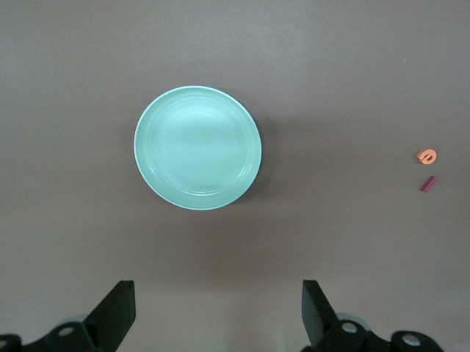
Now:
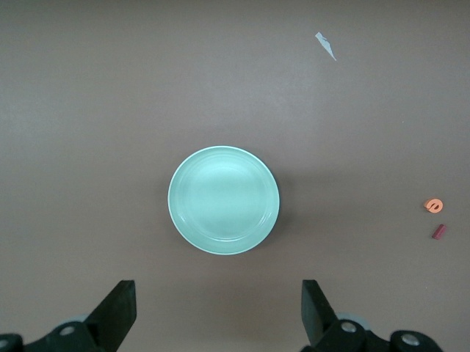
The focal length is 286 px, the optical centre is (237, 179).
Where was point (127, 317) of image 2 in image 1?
on the gripper
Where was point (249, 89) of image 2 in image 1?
[227, 15]
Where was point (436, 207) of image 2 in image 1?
[429, 158]
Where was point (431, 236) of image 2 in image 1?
[420, 189]
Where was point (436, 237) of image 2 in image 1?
[425, 190]
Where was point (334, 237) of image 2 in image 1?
[319, 190]
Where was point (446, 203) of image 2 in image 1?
[440, 154]
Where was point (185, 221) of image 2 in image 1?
[155, 173]
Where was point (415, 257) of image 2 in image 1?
[401, 210]
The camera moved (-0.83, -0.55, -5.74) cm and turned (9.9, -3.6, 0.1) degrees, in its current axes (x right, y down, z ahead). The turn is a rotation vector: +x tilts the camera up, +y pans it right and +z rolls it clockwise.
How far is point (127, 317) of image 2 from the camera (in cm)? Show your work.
Match in image 1: it moves with the camera, so can't triangulate
Estimated depth: about 14.0 cm
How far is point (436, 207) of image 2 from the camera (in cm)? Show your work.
Match in image 1: (429, 158)
Lens distortion: small
Corrected for the turn = (429, 158) rotated by (-9.9, 3.6, -0.1) degrees = (457, 207)
Disparity in x = 457 - 436 = 21 px
Pixels from centre = 457 - 237 = 220 px
Depth = (focal length * move right - pixels from centre * move ahead) / disparity = (286 * (-0.83) - 220 * (-5.74)) / 21 = (-237.38 - (-1262.8)) / 21 = 1025.42 / 21 = 48.8 cm
